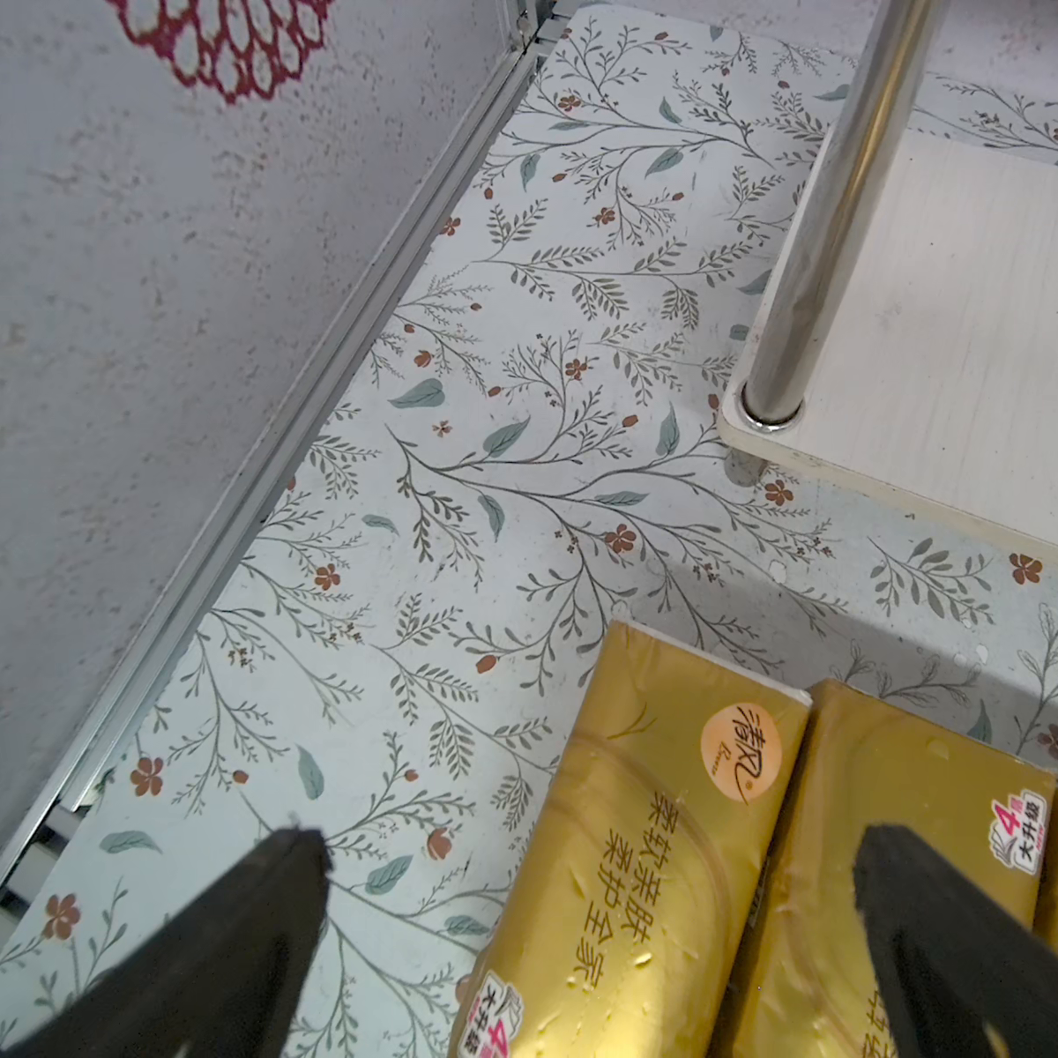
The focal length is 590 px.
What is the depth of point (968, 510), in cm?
24.7
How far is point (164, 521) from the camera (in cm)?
35.3
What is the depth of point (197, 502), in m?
0.370
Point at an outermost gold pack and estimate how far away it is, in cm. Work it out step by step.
Position in the image: (603, 967)
Opposite edges: (532, 836), (744, 921)
Size in pixels = sqrt((744 - 532)^2 + (921 - 836)^2) = 228 px
Real size ≈ 7.6 cm
Distance from the camera = focal length * real size / size in pixels = 590 * 7.6 / 228 = 19.7 cm
